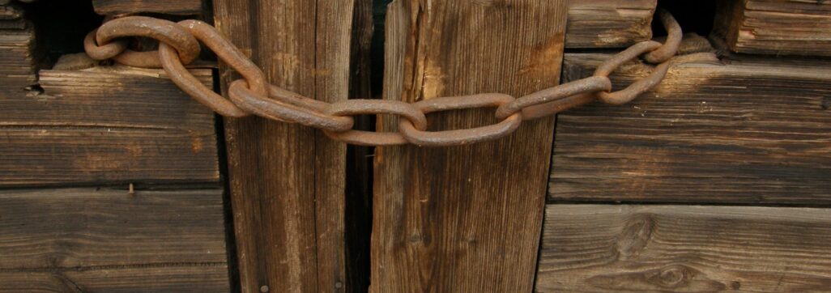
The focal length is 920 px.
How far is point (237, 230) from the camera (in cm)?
91.4
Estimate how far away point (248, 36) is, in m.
0.818
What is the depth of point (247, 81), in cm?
79.2
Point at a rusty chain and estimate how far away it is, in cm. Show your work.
Position in the image: (346, 109)
Edge pixels: (88, 52), (649, 89)
Size in pixels = √((649 − 88)² + (89 − 52)²) = 562 px
Real size ≈ 48.0 cm
Depth = focal length × real size ÷ size in pixels = 920 × 48.0 ÷ 562 = 78.6 cm
